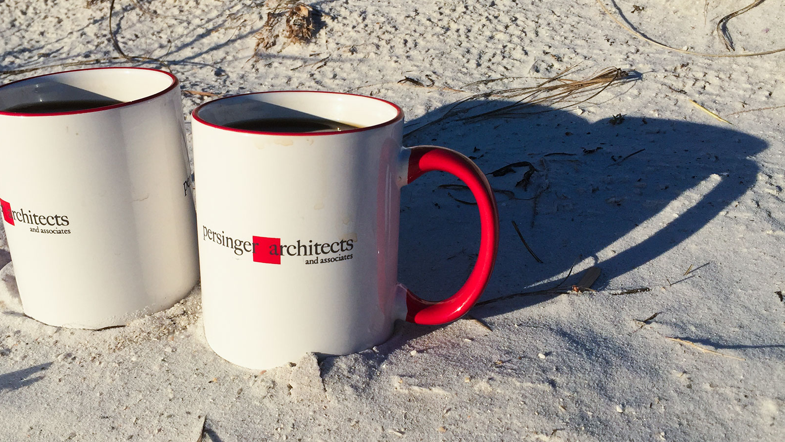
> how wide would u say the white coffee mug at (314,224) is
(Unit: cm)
Around 9.6 centimeters.
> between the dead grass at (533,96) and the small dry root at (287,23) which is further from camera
The small dry root.
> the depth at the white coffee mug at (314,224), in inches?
Around 13.7 inches.
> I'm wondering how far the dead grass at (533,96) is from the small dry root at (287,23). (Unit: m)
Around 0.177 meters.
